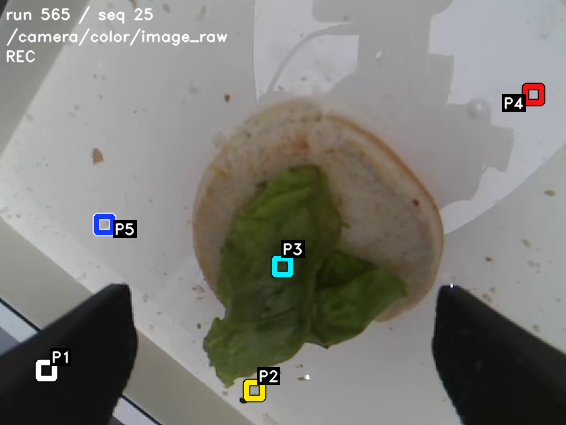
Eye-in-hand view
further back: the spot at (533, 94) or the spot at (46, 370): The spot at (533, 94)
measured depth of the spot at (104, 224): 18.4 centimeters
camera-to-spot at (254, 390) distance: 20.8 centimeters
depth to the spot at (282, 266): 14.3 centimeters
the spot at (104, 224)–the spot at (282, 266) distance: 8.7 centimeters
